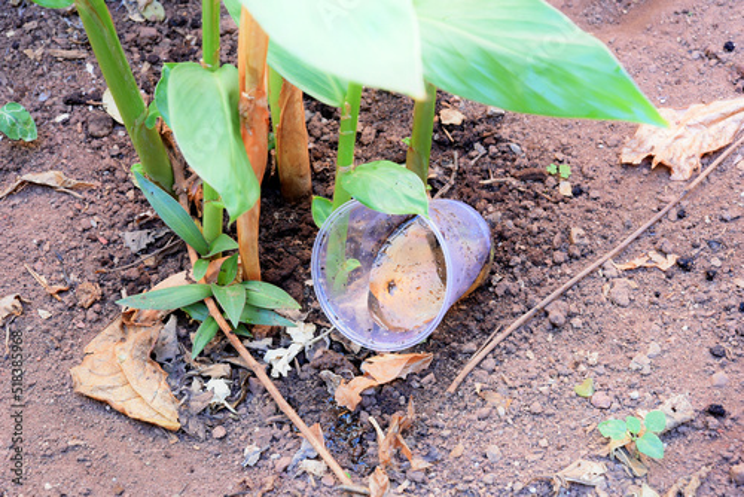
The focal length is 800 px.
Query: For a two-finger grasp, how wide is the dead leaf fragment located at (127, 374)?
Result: Approx. 5.4 cm.
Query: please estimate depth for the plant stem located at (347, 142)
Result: Approx. 43.6 cm.
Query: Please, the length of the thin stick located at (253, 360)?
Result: Approx. 21.9 cm.
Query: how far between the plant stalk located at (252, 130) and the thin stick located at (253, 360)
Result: Approx. 15.3 cm.
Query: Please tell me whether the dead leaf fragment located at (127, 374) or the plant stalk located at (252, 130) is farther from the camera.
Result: The dead leaf fragment.
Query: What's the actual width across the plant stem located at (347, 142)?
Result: Approx. 0.9 cm.
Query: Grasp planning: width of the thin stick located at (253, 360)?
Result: Approx. 0.6 cm.
